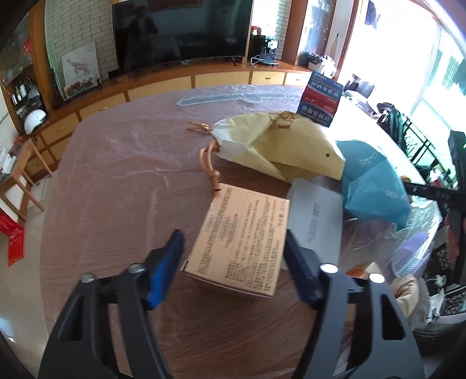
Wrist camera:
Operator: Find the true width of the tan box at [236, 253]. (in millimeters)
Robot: About 46 mm.
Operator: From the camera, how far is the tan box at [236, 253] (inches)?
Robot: It's about 3.5 in away.
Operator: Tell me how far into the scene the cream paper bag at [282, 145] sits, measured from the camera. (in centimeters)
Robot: That's 14.4 cm.
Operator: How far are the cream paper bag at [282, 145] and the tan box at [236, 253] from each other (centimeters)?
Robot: My estimate is 9.9 cm.
